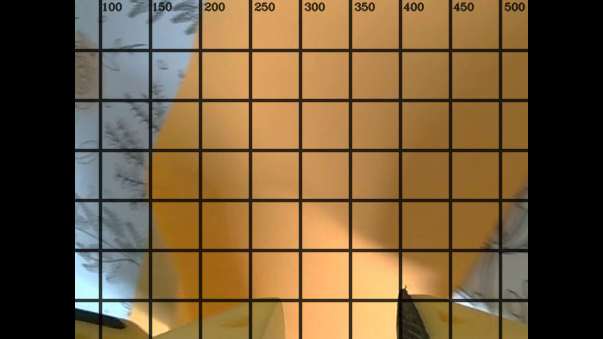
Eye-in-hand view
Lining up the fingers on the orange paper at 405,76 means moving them 1.4 centimetres right and 4.3 centimetres up.
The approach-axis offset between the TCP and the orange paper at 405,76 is 2.6 centimetres.
